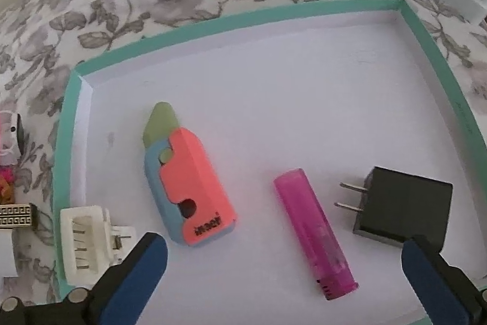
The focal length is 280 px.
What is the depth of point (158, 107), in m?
0.19
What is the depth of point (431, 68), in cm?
19.5
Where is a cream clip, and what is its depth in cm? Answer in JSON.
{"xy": [85, 244], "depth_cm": 14.2}
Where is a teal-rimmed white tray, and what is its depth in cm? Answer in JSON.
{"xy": [434, 48], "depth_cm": 18.6}
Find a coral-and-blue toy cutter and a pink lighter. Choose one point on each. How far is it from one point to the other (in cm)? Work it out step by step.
Coral-and-blue toy cutter: pixel (189, 182), depth ≈ 16.0 cm
Pink lighter: pixel (314, 233), depth ≈ 15.9 cm
Offset across the image ≈ 7.8 cm
Depth offset = 16.0 - 15.9 = 0.1 cm
Total distance = √(offset across the image² + depth offset²) = √(7.8² + 0.1²) = 7.8 cm
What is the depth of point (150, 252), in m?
0.09
